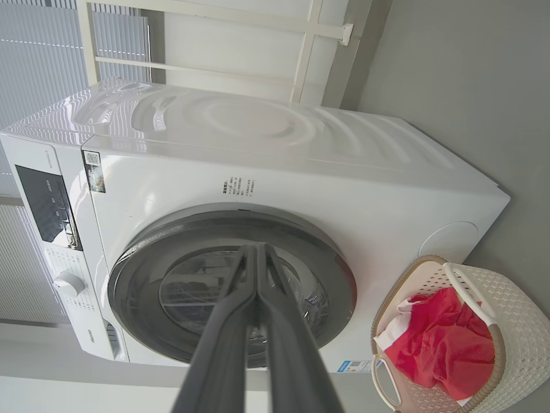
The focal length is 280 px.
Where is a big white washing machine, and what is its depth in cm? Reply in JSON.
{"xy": [168, 172], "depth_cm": 42.4}
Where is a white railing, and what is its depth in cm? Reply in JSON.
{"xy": [307, 26], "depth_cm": 108.9}
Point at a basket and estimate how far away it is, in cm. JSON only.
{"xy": [526, 339], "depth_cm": 32.2}
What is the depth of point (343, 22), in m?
1.13
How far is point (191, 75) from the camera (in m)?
1.23
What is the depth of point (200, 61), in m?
1.21
